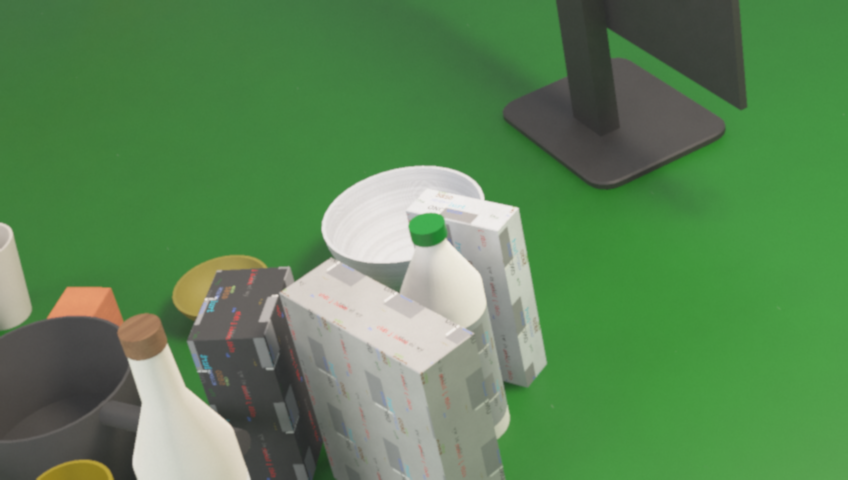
- Where along the depth axis is the box at pixel (x=257, y=372), counting from the camera?
(A) 1.3 m
(B) 0.7 m
(C) 2.4 m
- A
- Who's closer to the camera, the point at (x=110, y=353) or the monitor at pixel (x=641, y=102)?
(A) the monitor at pixel (x=641, y=102)
(B) the point at (x=110, y=353)
- B
- Please identify which of the point at (x=306, y=37) and the point at (x=302, y=280) is nearest the camera.
(A) the point at (x=306, y=37)
(B) the point at (x=302, y=280)
- B
- Say how far the box at pixel (x=257, y=372) is from the monitor at pixel (x=641, y=102).
(A) 0.6 m
(B) 0.3 m
- A
- What depth does the camera see the point at (x=244, y=330) at?
(A) 2.2 m
(B) 0.8 m
(C) 1.3 m
(D) 3.6 m
- C
- What's the straight distance from the point at (x=302, y=280) over to the point at (x=110, y=353)?
(A) 0.3 m
(B) 0.7 m
(C) 0.4 m
- A
- Find the distance between the point at (x=372, y=390) and the camera.
(A) 0.3 m
(B) 1.2 m
(C) 0.8 m
(D) 0.5 m
- B
- Depth reading at the point at (x=398, y=457)?
(A) 2.0 m
(B) 0.8 m
(C) 1.3 m
- C
